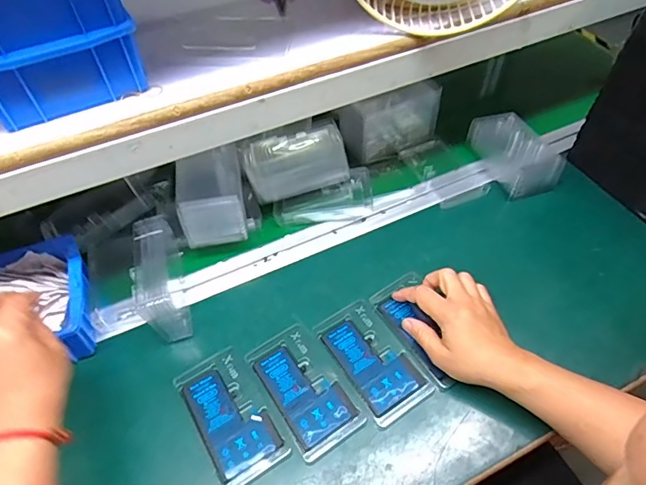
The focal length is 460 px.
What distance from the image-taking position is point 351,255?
0.587m

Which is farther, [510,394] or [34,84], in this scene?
[510,394]

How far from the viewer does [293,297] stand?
54.3cm

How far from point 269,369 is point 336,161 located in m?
0.279

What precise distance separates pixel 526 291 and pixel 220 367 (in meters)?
0.364

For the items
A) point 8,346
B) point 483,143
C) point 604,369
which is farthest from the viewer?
point 483,143

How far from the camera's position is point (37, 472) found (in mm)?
328

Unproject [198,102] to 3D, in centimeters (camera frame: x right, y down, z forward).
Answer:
(-11.0, -12.4, 41.0)

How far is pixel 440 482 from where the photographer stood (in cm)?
42.8

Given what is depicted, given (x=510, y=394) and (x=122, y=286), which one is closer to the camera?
(x=510, y=394)

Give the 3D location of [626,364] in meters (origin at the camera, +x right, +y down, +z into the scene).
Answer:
(0.324, 0.130, 0.493)

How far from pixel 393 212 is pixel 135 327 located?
1.164ft

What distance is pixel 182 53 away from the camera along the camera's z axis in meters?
0.440

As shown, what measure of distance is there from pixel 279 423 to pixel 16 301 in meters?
0.256

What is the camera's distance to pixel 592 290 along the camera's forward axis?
547 mm

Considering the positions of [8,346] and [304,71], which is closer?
[8,346]

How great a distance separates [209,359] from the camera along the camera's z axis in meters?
0.492

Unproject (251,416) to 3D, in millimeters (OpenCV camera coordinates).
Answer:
(-70, 171, 453)

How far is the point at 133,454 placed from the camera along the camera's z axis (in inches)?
17.65

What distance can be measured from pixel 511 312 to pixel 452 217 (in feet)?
0.466

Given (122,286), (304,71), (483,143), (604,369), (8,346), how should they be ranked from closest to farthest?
1. (8,346)
2. (304,71)
3. (604,369)
4. (122,286)
5. (483,143)

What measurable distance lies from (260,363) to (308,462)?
0.109 metres

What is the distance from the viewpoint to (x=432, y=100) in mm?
675
